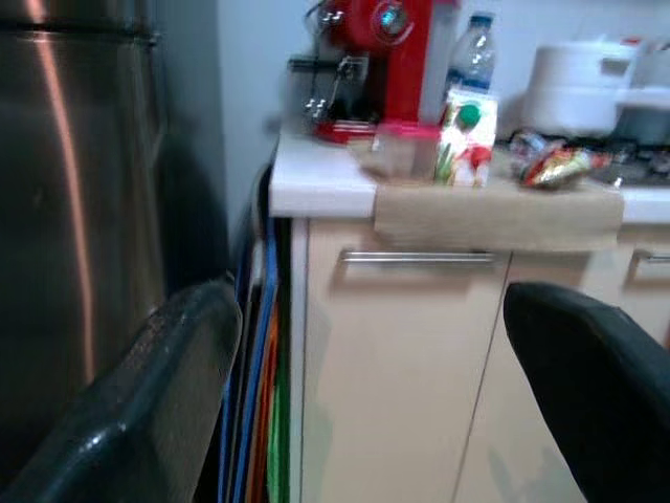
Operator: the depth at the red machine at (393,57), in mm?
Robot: 767
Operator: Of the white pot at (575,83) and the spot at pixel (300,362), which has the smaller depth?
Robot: spot at pixel (300,362)
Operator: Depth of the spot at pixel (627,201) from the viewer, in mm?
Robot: 593
